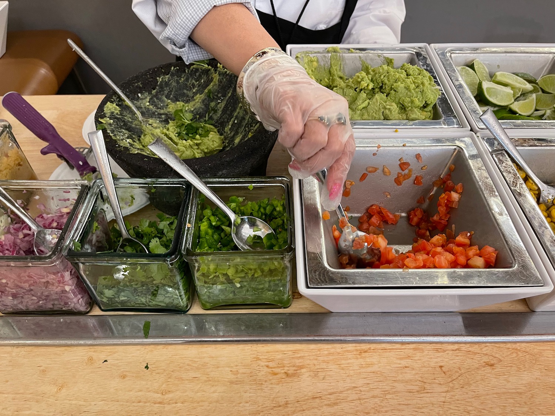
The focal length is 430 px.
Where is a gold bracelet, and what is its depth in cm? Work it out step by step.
Pixel: (246, 69)
Edges: (239, 101), (265, 47)
Size in the image = √((265 - 239)² + (101 - 47)²) = 60 px
Real size ≈ 6.3 cm
Depth = focal length · real size / size in the image = 430 · 6.3 / 60 = 45.1 cm
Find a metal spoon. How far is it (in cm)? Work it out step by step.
Pixel: (237, 222)
Edges: (152, 142), (262, 247)
Size in the image = √((262 - 152)² + (247 - 142)²) = 152 px
Real size ≈ 15.1 cm
Depth = focal length · real size / size in the image = 430 · 15.1 / 152 = 42.7 cm
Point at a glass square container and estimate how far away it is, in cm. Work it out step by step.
Pixel: (242, 266)
Edges: (239, 307), (243, 178)
Size in the image = √((243 - 239)² + (307 - 178)²) = 129 px
Real size ≈ 12.2 cm
Depth = focal length · real size / size in the image = 430 · 12.2 / 129 = 40.7 cm
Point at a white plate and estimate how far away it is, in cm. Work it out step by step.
Pixel: (75, 175)
Edges: (50, 175), (123, 169)
Size in the image = √((123 - 50)² + (175 - 169)²) = 73 px
Real size ≈ 9.1 cm
Depth = focal length · real size / size in the image = 430 · 9.1 / 73 = 53.6 cm
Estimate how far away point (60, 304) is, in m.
0.428
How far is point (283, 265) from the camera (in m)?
0.392
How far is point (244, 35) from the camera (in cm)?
47.4
